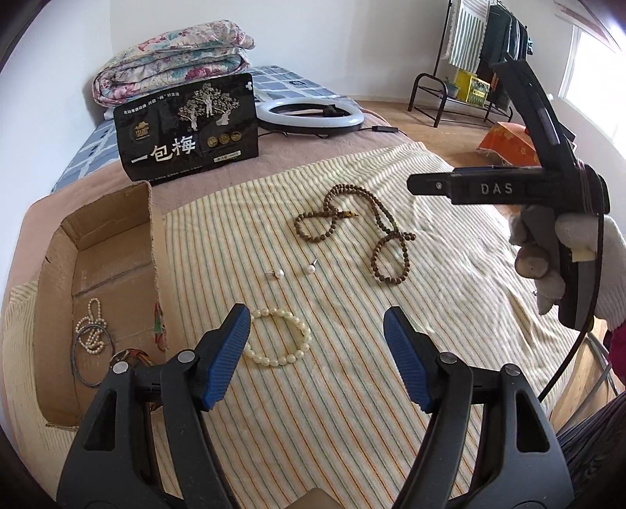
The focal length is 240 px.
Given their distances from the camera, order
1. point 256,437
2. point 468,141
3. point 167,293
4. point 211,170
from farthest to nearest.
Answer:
point 468,141 → point 211,170 → point 167,293 → point 256,437

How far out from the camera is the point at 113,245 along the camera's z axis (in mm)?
239

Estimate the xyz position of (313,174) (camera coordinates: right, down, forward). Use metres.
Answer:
(-0.001, -0.113, 0.361)

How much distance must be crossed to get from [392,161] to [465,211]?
0.519 ft

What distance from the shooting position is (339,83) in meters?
1.543

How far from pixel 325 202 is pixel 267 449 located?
279 millimetres

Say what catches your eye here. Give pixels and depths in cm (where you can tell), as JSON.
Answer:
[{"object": "white pearl strand", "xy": [94, 333]}, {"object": "cream-coloured beaded bracelet", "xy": [278, 341]}, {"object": "striped yellow cloth", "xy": [352, 392], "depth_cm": 17.6}, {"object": "long brown wooden bead necklace", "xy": [332, 212]}, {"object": "green pendant", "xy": [159, 325]}, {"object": "open brown cardboard box", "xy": [114, 251], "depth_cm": 23.4}]

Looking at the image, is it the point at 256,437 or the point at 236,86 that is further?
the point at 236,86

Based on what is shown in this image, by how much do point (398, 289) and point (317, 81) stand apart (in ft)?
5.786

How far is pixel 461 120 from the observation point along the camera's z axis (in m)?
1.744

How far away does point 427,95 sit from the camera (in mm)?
1756

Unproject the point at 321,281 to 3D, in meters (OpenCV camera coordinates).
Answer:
(0.007, 0.035, 0.243)

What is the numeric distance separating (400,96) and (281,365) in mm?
2323

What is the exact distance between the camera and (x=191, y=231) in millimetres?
272

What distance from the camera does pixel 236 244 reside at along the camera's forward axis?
0.266m

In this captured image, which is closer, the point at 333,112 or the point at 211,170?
the point at 211,170

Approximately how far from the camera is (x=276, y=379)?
0.179 m

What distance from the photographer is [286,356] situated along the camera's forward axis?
0.624 ft
